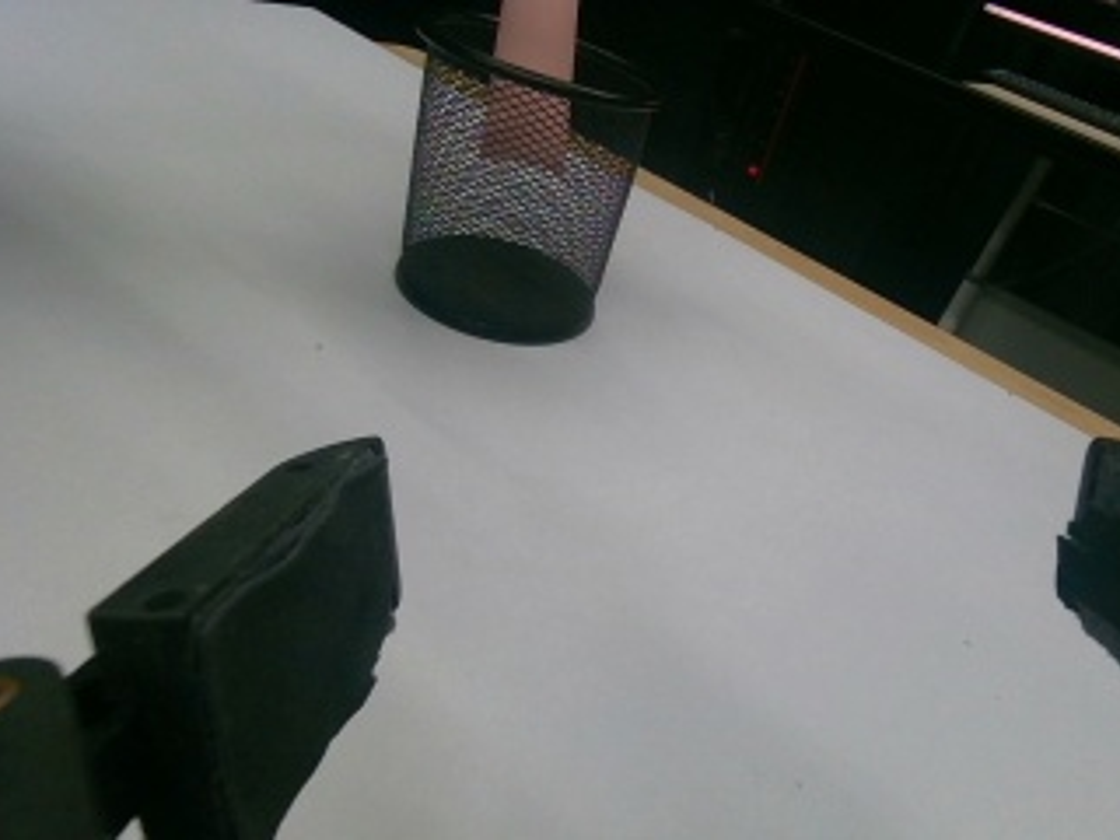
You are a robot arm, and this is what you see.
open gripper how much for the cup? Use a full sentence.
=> Measured across, the cup comes to 8 cm.
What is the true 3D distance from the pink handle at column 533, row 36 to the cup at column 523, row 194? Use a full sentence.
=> The distance of the pink handle from the cup is about 7 cm.
